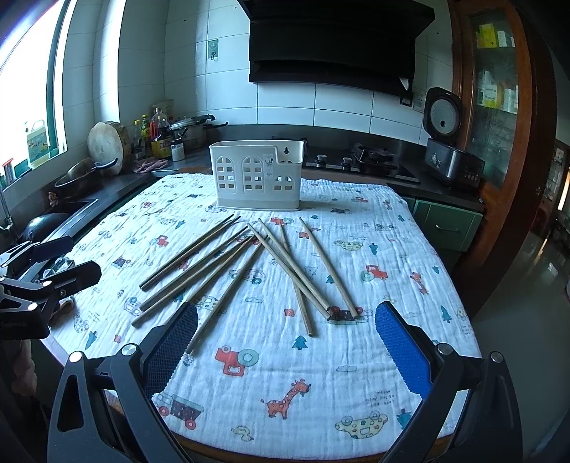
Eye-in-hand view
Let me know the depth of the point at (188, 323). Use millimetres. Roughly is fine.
Depth: 95 millimetres.
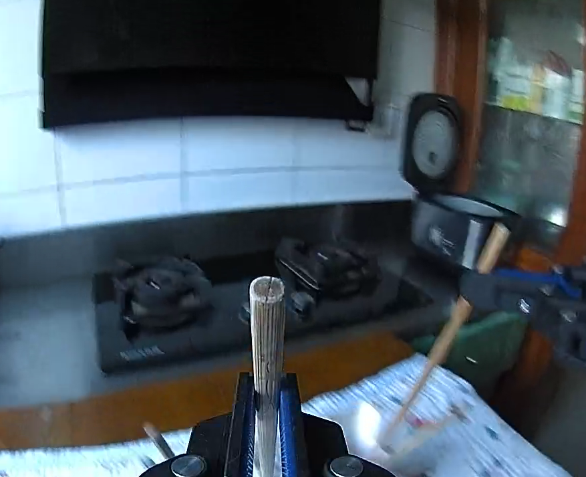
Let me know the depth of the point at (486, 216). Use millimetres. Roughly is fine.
Depth: 1016 millimetres.
